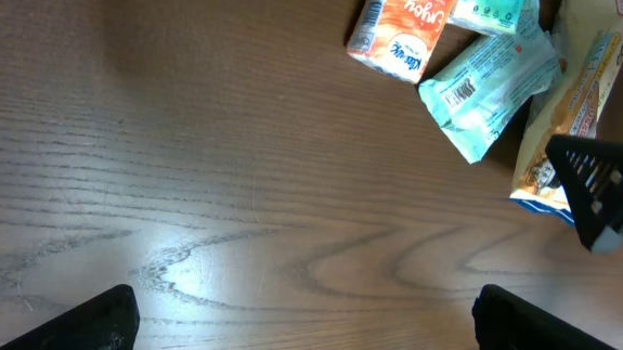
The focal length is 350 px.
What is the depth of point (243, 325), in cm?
28.9
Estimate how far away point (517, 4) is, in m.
0.245
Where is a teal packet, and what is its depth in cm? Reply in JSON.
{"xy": [506, 69], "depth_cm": 26.7}
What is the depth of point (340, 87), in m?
0.253
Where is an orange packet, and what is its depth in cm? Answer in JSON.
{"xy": [404, 15], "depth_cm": 21.9}
